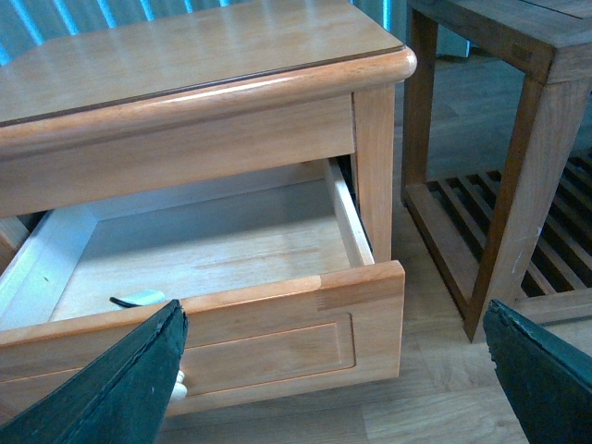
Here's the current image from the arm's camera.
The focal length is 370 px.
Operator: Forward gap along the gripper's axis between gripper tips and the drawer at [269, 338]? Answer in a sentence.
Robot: Moving straight along its axis, the tool tip reaches the level of the drawer at [269, 338] after 12.8 centimetres.
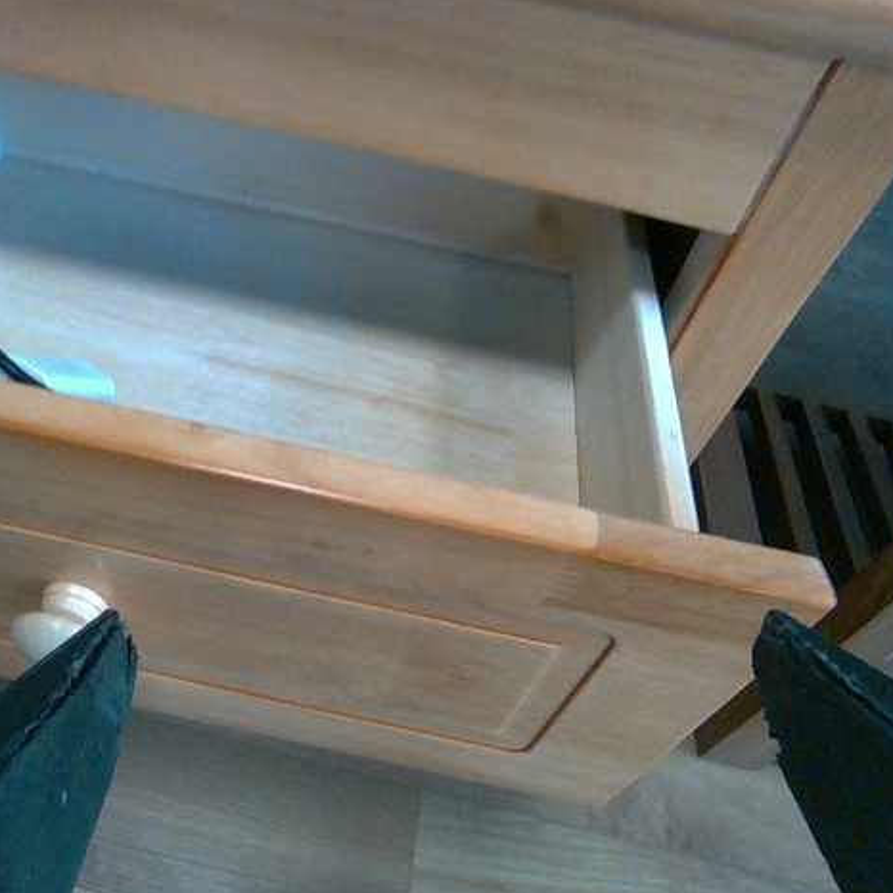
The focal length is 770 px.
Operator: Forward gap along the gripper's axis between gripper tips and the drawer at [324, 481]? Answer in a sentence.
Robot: Moving straight along its axis, the tool tip reaches the level of the drawer at [324, 481] after 8.0 centimetres.
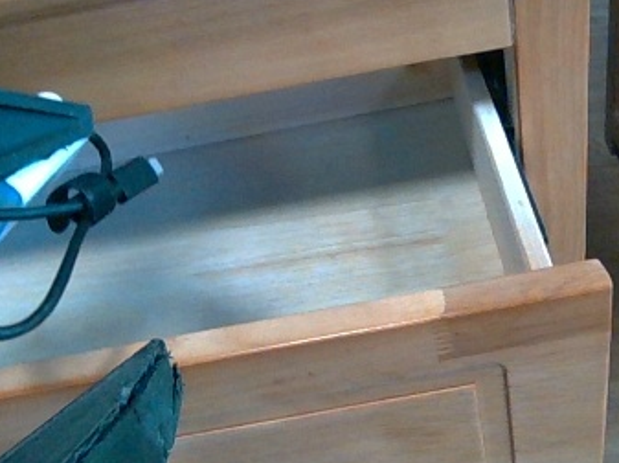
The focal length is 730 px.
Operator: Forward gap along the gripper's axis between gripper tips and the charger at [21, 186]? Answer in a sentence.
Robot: Moving straight along its axis, the tool tip reaches the level of the charger at [21, 186] after 13.5 centimetres.
